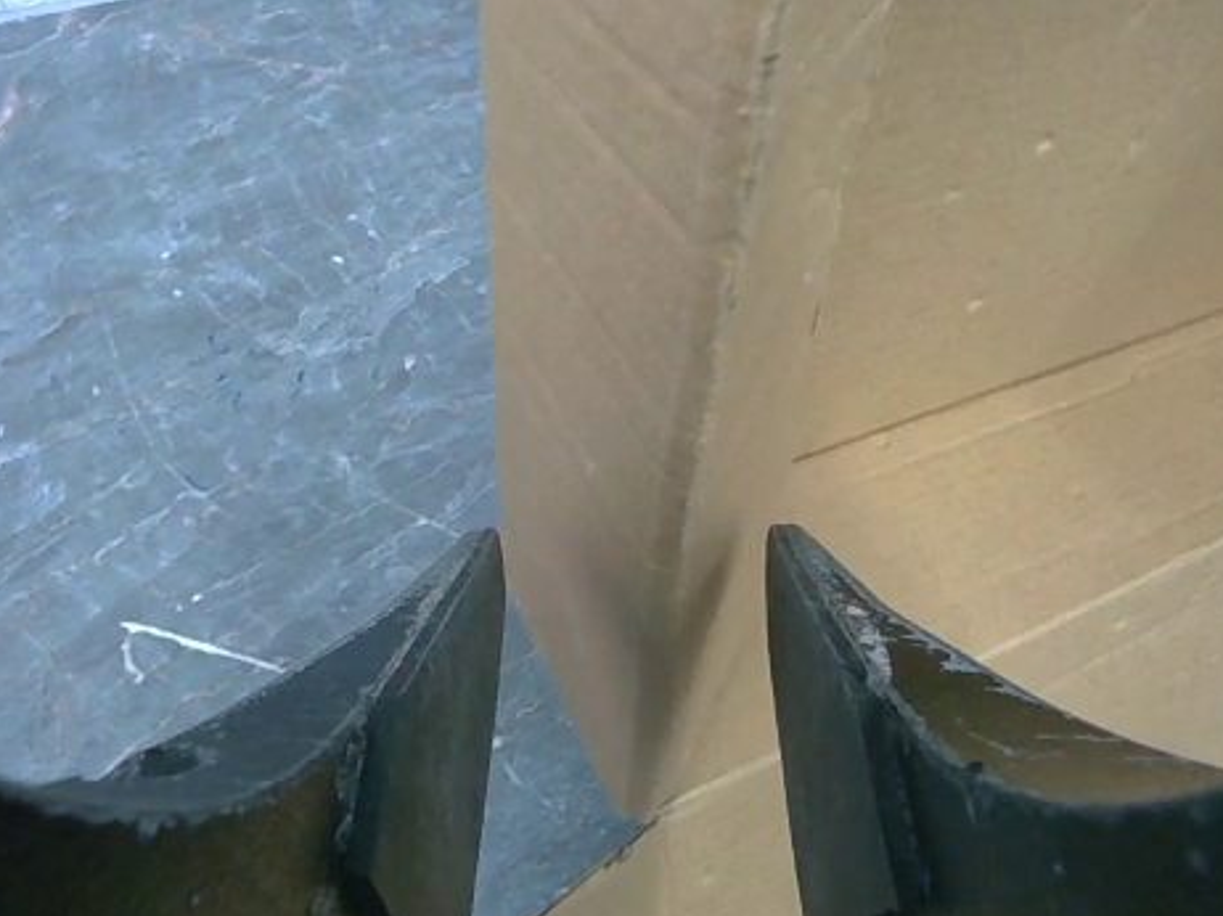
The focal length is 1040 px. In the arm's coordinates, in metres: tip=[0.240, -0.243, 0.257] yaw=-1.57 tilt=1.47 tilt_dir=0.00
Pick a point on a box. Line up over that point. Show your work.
Box: pixel (978, 176)
Going straight down, the gripper lands at: (575, 871)
Error right in the image: about 0.071 m
Error up in the image: about 0.086 m
Image right, in the arm's axes = (cos(yaw), sin(yaw)) = (cos(-1.57), sin(-1.57)) = (0.001, -1.000)
Image up, in the arm's axes = (-sin(yaw), cos(yaw)) = (1.000, 0.001)
Move = error right * image right + error up * image up = 0.071 * (0.001, -1.000) + 0.086 * (1.000, 0.001) = (0.086, -0.071) m
New position = tip + move = (0.240, -0.243) + (0.086, -0.071) = (0.326, -0.314) m
Length of the move = sqrt(0.086^2 + (-0.071)^2) = 0.112 m
Lined up to begin with (within 0.02 m)? 0.112 >= 0.02, so no
